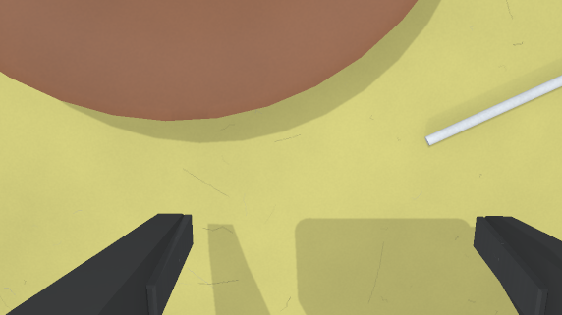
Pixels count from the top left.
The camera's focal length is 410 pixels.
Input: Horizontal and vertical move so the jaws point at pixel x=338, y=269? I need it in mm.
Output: right 5; down 32
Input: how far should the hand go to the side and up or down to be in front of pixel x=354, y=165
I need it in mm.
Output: right 9; up 7
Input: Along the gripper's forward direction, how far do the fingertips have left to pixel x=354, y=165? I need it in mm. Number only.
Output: 29
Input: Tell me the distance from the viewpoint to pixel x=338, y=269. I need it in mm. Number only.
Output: 144
